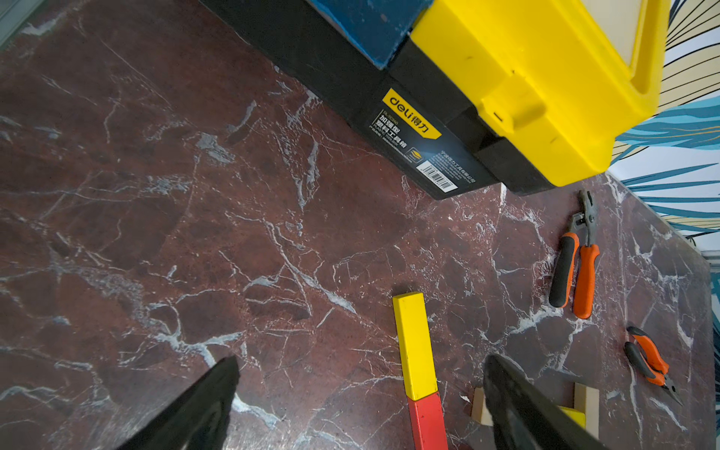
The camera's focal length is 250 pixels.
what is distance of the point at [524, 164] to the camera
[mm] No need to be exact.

172 mm

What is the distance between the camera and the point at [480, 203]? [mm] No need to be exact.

328 mm

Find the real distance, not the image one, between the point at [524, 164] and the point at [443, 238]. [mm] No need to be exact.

137 mm

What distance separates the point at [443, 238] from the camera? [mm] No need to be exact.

298 mm

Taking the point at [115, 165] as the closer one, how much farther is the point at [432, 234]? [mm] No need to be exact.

103 mm

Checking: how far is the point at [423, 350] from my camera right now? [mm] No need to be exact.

250 mm

